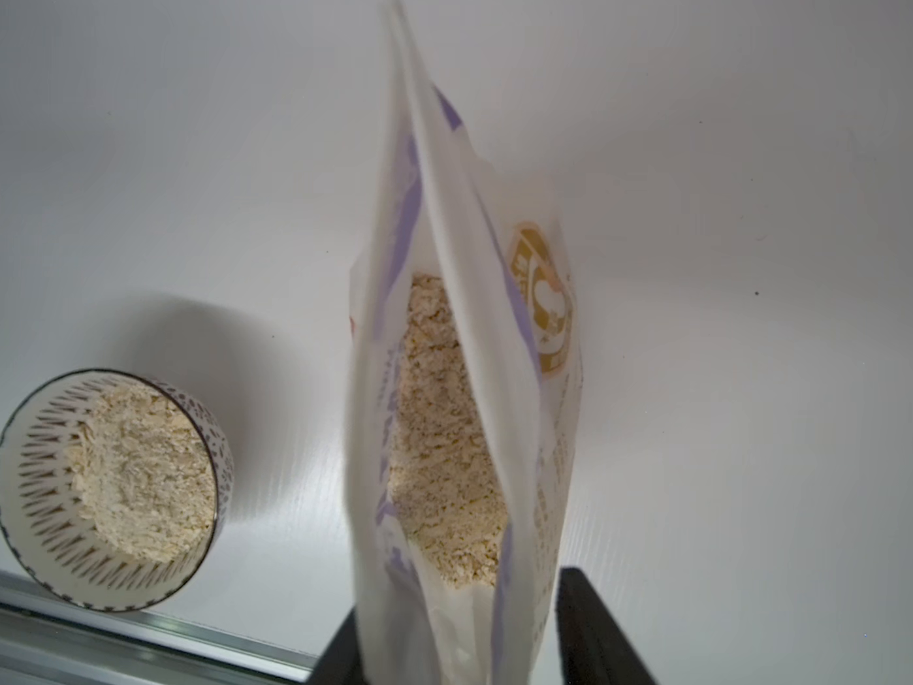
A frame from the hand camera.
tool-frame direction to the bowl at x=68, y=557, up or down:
down
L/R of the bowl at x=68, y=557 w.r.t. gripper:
left
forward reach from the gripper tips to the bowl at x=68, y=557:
9.9 centimeters
